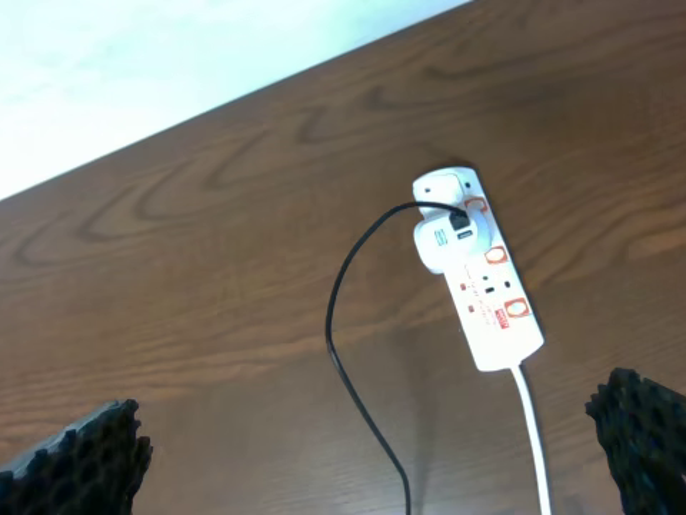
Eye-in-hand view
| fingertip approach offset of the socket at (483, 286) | 12.8 in |
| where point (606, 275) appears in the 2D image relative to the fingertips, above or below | Above |
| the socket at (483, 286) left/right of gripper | Right |
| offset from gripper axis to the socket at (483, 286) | Right by 5.0 in; down by 5.6 in |
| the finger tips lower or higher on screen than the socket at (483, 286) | Lower |
